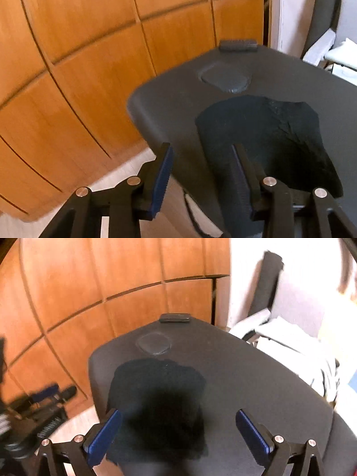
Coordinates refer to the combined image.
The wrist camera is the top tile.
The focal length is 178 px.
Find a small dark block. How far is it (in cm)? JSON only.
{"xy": [236, 44], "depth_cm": 64.2}
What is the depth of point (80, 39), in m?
0.47
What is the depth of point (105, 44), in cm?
54.9
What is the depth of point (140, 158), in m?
0.91
